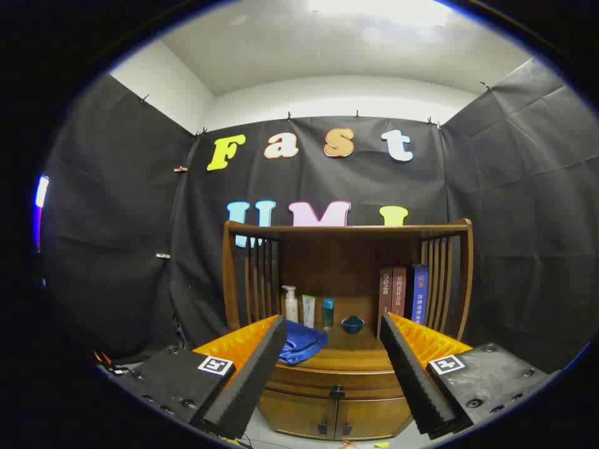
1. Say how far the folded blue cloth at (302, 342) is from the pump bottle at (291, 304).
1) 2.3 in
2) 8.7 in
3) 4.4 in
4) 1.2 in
2
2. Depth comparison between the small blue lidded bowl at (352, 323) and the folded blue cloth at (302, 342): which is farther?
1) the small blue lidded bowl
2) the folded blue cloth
1
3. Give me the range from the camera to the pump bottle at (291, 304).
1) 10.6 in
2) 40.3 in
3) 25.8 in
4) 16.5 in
3
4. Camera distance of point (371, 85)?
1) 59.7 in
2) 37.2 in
1
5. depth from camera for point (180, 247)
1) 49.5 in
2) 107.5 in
1
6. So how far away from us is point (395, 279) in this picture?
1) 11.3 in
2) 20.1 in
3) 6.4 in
2
